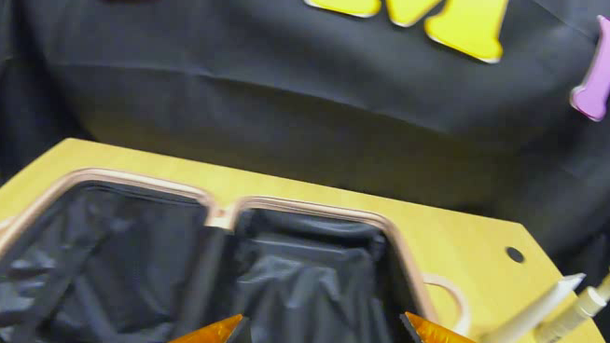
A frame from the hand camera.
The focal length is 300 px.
Question: The spot at pixel (426,210) from the spot at pixel (187,173), distance? Measure in centimetres.
Answer: 45.0cm

Question: What distance is the spot at pixel (450,272) from the camera at? Measure in centimetres.
Answer: 39.3cm

Question: How far off is the spot at pixel (523,262) from whoever took this picture? Measure in centimetres.
Answer: 44.9cm

Question: Give the 3D distance separating the spot at pixel (531,164) and the spot at pixel (283,165). Measure in centimetres.
Answer: 52.0cm

Question: Tell me the distance from the camera to the spot at pixel (283,165). Measure in centimetres.
Answer: 51.3cm

Question: The spot at pixel (450,272) is how far from the spot at pixel (523,262)? Measure in centimetres.
Answer: 22.2cm

